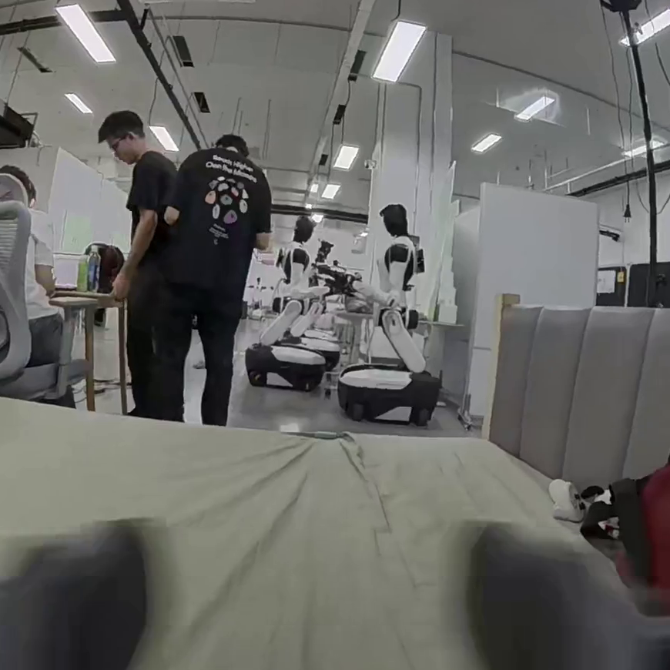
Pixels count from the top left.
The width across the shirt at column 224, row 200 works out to 0.39 m.
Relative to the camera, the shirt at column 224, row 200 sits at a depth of 1.79 m.
